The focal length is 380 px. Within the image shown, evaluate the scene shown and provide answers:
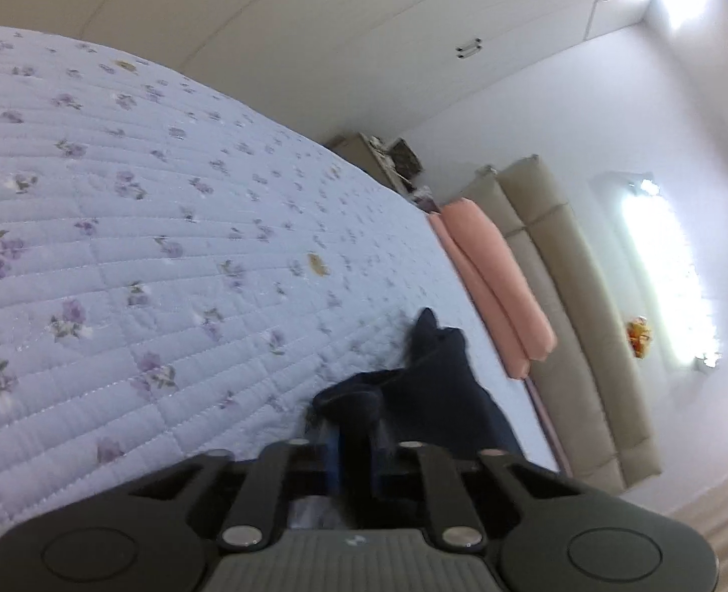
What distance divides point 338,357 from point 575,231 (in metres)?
1.844

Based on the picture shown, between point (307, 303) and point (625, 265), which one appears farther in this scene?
point (625, 265)

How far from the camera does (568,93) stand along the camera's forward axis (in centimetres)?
174.0

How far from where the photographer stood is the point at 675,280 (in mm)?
1636

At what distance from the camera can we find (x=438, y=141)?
2.047 meters

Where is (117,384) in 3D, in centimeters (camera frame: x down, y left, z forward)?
(2.7, 8.0, 10.0)

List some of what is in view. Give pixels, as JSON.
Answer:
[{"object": "navy garment", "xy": [433, 387]}]

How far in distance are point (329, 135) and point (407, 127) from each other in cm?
54.4

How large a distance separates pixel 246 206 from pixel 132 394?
0.153 meters

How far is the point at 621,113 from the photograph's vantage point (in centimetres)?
163.6

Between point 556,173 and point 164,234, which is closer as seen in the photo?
point 164,234

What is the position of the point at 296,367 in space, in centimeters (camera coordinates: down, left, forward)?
(3.7, 3.6, 19.4)

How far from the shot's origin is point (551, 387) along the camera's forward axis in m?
1.702

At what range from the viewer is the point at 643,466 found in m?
1.597

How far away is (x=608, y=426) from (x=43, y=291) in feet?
7.436

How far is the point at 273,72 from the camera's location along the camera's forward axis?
3.795 ft

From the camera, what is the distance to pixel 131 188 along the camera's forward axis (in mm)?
145

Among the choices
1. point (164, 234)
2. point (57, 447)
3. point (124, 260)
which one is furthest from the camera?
point (164, 234)
